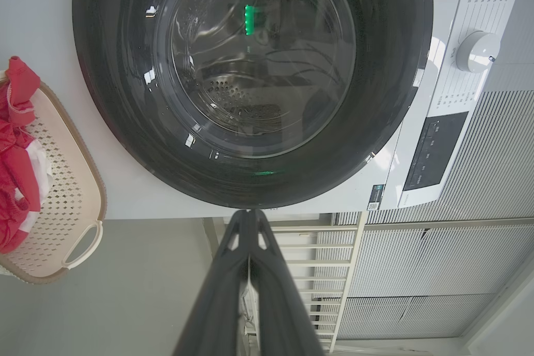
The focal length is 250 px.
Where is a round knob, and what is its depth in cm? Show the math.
Location: (478, 50)
Edge pixels: (473, 72), (481, 31)
Span in the image = √((481 - 473)² + (72 - 31)²) = 42 px
True span ≈ 5.5 cm
Depth = focal length · true span / span in the image = 250 · 5.5 / 42 = 32.7 cm
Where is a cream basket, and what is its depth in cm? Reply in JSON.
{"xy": [71, 174], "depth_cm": 48.9}
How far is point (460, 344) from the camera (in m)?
2.610
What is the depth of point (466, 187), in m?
1.592
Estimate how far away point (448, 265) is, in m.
2.034
